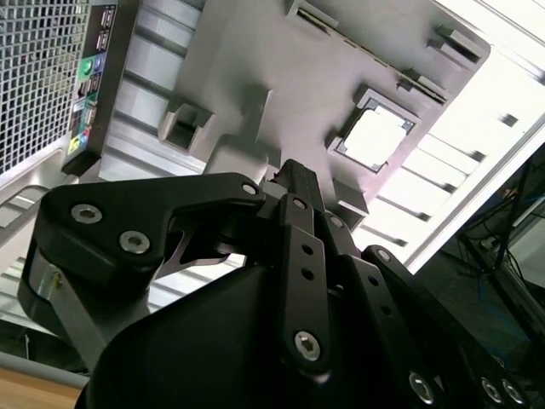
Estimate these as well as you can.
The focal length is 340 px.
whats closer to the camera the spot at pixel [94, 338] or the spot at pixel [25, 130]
spot at pixel [94, 338]
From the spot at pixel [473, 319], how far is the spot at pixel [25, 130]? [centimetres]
194.2
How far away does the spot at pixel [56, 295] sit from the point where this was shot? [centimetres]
7.5
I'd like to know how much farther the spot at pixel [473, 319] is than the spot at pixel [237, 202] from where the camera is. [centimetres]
153.6
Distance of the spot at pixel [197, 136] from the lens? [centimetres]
27.5
